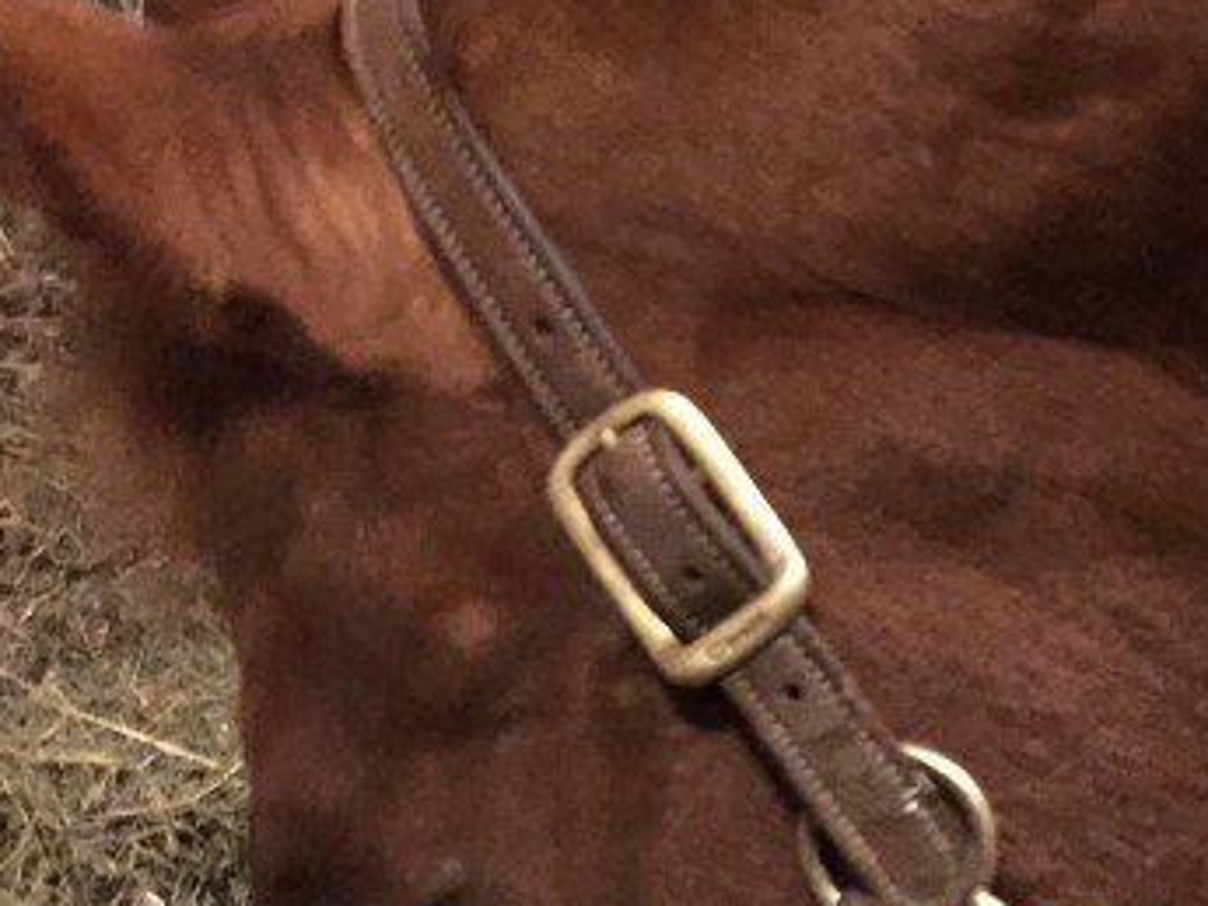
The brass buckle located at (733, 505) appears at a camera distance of 660 millimetres.
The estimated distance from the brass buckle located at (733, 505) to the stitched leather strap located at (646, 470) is 21 millimetres.
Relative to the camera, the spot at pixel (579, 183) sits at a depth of 673 millimetres.
